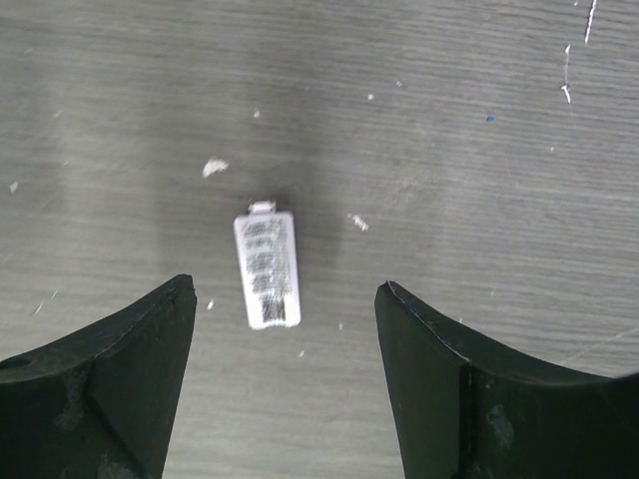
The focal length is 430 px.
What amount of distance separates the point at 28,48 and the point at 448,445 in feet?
0.611

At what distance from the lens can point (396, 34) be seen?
0.534 feet

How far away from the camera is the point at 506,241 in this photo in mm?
195

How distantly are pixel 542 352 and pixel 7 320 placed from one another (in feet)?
0.838

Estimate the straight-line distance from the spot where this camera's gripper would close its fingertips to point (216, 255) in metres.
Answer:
0.051

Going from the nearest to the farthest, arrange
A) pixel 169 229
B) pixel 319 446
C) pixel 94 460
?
pixel 94 460 → pixel 169 229 → pixel 319 446

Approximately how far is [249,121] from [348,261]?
0.074m

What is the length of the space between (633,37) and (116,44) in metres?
0.195

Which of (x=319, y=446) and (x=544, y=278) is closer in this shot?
(x=544, y=278)

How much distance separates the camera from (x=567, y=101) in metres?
0.177

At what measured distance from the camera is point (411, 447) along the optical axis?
0.354 feet

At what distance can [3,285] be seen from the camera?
0.183 m

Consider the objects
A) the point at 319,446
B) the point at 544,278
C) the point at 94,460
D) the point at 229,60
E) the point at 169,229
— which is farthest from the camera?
the point at 319,446

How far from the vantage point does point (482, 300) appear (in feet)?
0.672

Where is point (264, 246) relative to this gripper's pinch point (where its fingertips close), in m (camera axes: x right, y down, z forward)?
(-0.011, -0.014, 0.033)

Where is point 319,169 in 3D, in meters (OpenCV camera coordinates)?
(-0.001, -0.029, 0.178)

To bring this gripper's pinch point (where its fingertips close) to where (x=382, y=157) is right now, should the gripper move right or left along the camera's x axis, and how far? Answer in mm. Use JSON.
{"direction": "right", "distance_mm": 38}

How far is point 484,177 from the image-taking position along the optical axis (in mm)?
185

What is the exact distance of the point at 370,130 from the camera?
0.571 feet

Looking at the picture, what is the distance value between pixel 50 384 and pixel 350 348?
16.1 cm

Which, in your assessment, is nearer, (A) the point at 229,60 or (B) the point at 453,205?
(A) the point at 229,60

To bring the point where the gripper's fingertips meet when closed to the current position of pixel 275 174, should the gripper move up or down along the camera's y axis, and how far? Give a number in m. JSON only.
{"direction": "up", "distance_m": 0.044}

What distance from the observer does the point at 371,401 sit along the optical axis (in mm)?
220

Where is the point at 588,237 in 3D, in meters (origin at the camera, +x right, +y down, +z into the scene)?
(0.119, -0.001, 0.198)

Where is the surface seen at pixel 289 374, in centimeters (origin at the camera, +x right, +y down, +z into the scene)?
(-1.5, 6.6, 21.0)

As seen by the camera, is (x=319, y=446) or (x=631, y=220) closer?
(x=631, y=220)
